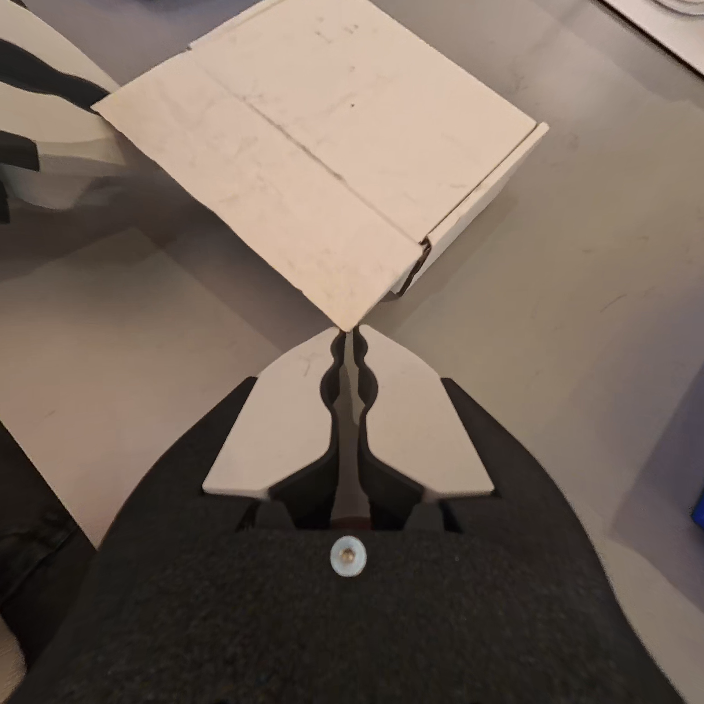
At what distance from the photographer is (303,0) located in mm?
156

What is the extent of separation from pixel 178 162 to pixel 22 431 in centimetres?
14.5

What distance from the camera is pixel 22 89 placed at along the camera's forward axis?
11.3 cm

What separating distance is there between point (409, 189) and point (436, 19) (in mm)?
249

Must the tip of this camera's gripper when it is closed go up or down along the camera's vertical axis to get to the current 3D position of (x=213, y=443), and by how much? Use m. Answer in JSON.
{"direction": "down", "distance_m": 0.033}

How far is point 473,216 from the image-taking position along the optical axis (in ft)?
0.547

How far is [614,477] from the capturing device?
6.44 inches

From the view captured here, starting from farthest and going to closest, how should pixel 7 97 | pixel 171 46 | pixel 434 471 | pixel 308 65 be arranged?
1. pixel 171 46
2. pixel 308 65
3. pixel 7 97
4. pixel 434 471

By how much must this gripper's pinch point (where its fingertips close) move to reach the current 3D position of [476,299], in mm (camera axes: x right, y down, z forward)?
(79, -23, 43)

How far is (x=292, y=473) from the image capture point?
66mm

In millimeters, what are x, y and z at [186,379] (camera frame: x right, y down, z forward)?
(-86, 14, 155)

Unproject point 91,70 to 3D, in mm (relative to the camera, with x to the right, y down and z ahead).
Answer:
(-116, -125, 131)

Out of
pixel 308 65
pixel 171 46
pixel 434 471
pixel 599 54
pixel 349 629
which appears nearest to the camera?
pixel 349 629

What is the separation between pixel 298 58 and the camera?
0.147 m

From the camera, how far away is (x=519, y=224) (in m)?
0.205

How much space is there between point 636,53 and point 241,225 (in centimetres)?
40.5

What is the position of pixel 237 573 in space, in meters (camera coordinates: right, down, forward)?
(-0.018, 0.035, 0.047)

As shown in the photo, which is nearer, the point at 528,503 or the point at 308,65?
the point at 528,503

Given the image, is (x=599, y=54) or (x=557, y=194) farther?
(x=599, y=54)

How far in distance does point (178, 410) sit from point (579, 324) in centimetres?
24.1

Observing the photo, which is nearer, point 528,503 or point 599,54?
point 528,503

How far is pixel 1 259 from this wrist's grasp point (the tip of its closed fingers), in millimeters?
195

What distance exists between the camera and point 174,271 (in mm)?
170

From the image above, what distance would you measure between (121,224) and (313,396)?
0.175 metres

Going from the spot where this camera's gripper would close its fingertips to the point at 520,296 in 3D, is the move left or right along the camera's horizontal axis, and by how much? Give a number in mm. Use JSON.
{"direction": "right", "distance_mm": 109}

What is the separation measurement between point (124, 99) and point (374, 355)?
161 millimetres

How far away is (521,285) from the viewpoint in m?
0.192
